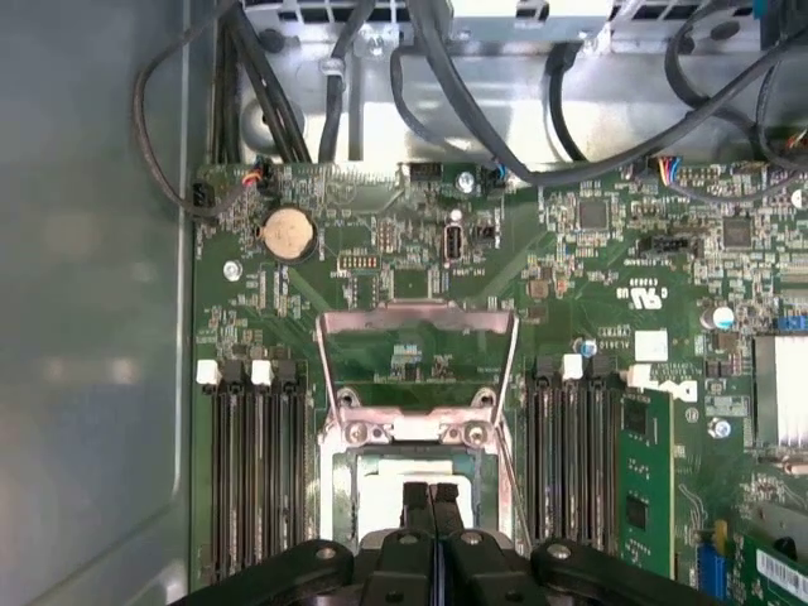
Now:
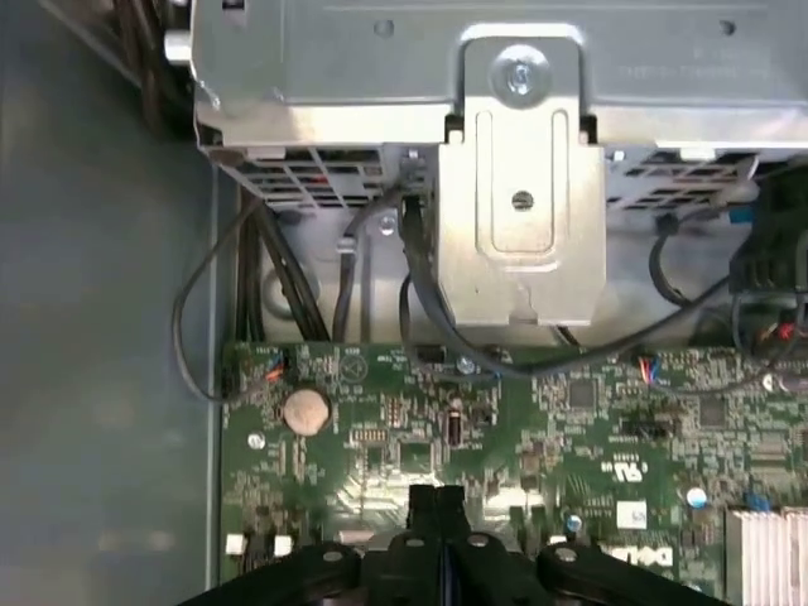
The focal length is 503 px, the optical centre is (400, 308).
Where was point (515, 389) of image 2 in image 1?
[520, 210]
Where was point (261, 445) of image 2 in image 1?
[239, 274]
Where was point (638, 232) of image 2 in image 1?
[650, 54]
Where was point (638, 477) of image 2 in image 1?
[657, 304]
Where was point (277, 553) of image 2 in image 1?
[254, 381]
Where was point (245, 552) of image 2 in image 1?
[219, 385]
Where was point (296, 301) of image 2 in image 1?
[278, 127]
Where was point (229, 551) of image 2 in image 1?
[201, 379]
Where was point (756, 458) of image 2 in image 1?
[786, 281]
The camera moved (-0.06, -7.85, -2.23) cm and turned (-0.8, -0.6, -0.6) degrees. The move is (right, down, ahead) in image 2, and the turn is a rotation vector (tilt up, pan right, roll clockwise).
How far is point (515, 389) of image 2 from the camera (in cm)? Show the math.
Match in image 1: (520, 210)
Lens distortion: small
Without the rotation = (520, 210) rotated by (0.8, 0.6, 0.6) degrees = (527, 204)
Shift in y = 204 - 389 = -185 px
Pixels from centre = 204 - 308 = -104 px
Depth = (focal length * move down - pixels from centre * move ahead) / shift = (503 * (-7.85) - (-104) * (-2.23)) / (-185) = (-3948.55 - 231.92) / (-185) = -4180.47 / (-185) = 22.6 cm
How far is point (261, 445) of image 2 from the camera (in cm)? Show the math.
Match in image 1: (239, 274)
Lens distortion: small
Without the rotation = (239, 274) rotated by (0.8, 0.6, 0.6) degrees = (245, 265)
Shift in y = 265 - 445 = -180 px
Pixels from centre = 265 - 308 = -43 px
Depth = (focal length * move down - pixels from centre * move ahead) / shift = (503 * (-7.85) - (-43) * (-2.23)) / (-180) = (-3948.55 - 95.89) / (-180) = -4044.44 / (-180) = 22.5 cm
